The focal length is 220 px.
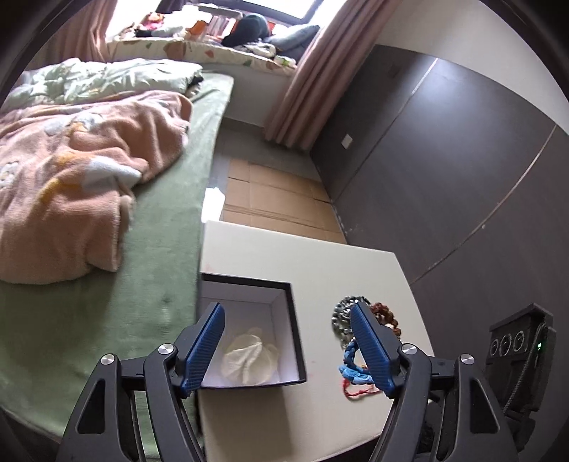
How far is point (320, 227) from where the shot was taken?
3.905 feet

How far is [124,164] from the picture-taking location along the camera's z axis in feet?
0.811

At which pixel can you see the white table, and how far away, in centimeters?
(320, 263), 37.6 centimeters

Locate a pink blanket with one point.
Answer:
(71,178)

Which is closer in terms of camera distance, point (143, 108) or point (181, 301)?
point (181, 301)

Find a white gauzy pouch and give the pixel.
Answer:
(249, 359)

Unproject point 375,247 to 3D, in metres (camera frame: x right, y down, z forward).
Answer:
(0.435, 0.005, 1.002)

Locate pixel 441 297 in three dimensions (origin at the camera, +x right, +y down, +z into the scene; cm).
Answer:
(56.7, 18.5, 64.0)

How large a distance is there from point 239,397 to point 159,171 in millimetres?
378

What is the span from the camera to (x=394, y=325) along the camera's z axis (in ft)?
1.111

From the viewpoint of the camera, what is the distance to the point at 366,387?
0.256 metres

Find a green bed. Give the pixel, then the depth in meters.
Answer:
(149, 263), 0.243 meters

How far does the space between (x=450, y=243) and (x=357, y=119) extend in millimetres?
1017

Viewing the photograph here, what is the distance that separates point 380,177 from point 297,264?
2.962 ft

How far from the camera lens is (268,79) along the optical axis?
125.2cm

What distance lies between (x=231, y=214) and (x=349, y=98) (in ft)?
4.094

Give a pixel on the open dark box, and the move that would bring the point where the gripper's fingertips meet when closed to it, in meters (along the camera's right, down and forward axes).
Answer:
(293, 316), offset (0.009, 0.041, 0.099)

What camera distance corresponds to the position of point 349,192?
49.29 inches

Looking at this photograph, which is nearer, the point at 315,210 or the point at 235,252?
the point at 235,252

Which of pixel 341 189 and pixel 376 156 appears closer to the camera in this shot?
pixel 376 156

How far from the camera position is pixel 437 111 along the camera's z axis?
670 millimetres

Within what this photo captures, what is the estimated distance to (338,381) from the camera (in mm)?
251
